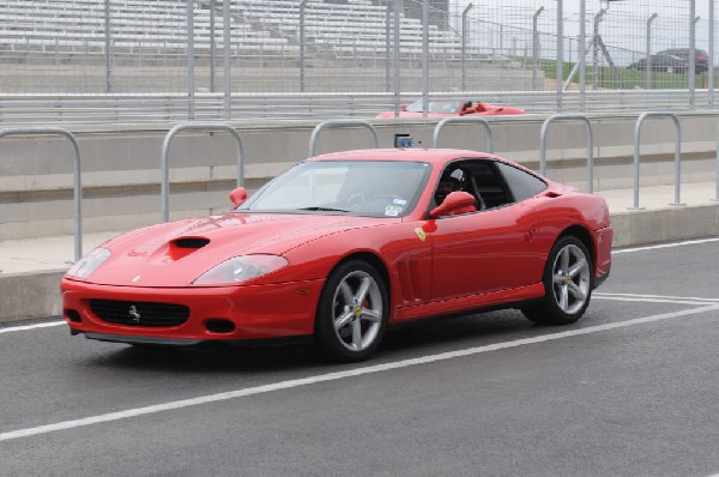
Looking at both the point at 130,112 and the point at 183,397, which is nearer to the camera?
the point at 183,397

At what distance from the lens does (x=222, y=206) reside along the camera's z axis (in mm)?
16594

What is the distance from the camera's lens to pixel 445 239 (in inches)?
369

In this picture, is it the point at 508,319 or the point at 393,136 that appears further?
the point at 393,136

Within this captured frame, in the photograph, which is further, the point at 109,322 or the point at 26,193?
the point at 26,193

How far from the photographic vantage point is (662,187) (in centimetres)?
2288

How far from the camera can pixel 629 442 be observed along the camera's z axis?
6660 millimetres

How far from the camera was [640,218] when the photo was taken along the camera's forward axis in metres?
16.8

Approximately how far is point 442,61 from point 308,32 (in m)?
2.32

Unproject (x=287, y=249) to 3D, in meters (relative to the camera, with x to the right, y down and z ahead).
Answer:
(-0.39, 0.06, 8.50)

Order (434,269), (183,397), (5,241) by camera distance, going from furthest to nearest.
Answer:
(5,241), (434,269), (183,397)

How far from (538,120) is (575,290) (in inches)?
424

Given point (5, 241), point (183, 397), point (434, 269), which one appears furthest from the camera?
point (5, 241)

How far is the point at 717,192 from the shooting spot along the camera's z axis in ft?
61.9

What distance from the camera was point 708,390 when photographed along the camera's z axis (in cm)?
791

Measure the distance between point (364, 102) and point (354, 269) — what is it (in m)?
11.1

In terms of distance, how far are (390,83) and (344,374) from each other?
11635 mm

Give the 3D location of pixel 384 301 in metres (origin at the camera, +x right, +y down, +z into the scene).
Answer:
(0.14, 0.36, 8.91)

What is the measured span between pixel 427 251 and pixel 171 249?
1524 mm

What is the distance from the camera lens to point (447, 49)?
2047cm

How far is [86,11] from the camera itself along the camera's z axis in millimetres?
17156

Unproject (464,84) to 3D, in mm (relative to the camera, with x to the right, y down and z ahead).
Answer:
(1404, -2062, 21016)

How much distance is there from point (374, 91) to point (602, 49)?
177 inches
